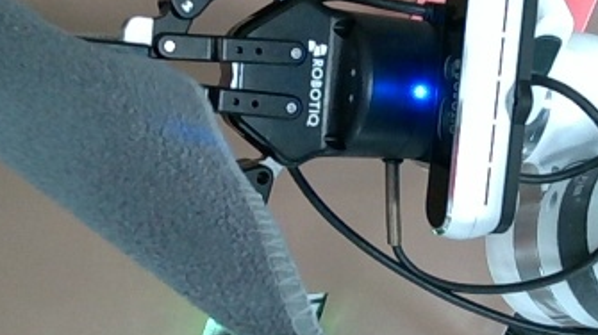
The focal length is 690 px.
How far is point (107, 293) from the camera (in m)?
0.80
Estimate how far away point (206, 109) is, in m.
0.20
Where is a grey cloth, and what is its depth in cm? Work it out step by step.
Pixel: (111, 130)
Edges: (35, 187), (128, 54)
Apparent size = √((128 − 35)² + (187 − 54)²) = 162 px
Actual size ≈ 4.5 cm
Depth = focal length × actual size ÷ apparent size = 690 × 4.5 ÷ 162 = 19.2 cm
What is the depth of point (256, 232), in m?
0.17
